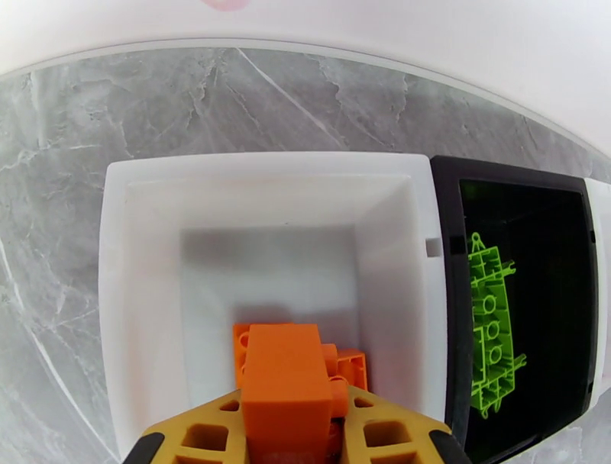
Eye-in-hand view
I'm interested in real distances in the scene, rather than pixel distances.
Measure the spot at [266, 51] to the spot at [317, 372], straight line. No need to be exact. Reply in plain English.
That's roughly 21 cm.
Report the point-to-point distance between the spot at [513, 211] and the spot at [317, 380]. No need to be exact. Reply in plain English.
It's about 16 cm.
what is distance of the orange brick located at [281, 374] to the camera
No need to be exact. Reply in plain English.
Looks like 7 cm.
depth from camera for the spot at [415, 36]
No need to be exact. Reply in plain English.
Looks like 19 cm.
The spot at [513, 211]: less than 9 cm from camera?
no
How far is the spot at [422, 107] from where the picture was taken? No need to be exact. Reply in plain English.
Maybe 20 cm.
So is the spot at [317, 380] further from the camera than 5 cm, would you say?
yes
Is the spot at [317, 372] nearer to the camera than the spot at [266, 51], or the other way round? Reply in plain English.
I'd say the spot at [317, 372].
